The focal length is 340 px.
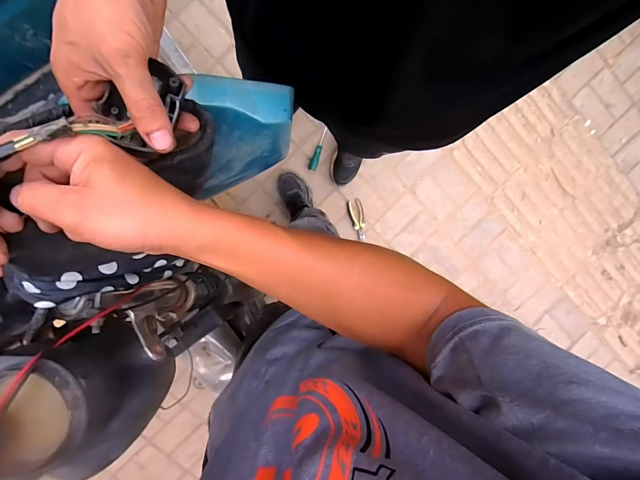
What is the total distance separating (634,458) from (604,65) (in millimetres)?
1578

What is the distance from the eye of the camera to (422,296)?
0.28m

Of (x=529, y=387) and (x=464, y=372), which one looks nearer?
(x=529, y=387)

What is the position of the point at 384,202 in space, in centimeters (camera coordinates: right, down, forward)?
(23.7, -14.0, 127.6)

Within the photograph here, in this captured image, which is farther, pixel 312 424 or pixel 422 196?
pixel 422 196

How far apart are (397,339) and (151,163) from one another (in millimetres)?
255

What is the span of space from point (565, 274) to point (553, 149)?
0.48m

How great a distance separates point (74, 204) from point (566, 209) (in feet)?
5.10

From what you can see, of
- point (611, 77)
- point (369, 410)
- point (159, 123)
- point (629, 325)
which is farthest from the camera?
point (629, 325)

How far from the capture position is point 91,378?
0.37 meters

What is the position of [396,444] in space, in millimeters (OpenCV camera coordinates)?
(51, 137, 231)

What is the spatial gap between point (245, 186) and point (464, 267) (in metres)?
0.87

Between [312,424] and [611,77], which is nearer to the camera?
[312,424]

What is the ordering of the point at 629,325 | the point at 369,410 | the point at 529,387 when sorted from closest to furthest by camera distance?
the point at 529,387 < the point at 369,410 < the point at 629,325

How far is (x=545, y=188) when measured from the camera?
1.30m

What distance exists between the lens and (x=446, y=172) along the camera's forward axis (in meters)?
1.26

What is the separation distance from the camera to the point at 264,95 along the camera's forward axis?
0.37m

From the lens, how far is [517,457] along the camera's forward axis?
0.594ft

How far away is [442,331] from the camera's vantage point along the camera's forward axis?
26.7 centimetres

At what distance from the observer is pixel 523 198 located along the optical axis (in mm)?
1306

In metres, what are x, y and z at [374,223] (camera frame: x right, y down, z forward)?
(0.201, -0.061, 1.283)

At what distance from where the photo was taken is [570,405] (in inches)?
7.60

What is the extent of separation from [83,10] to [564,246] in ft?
5.13
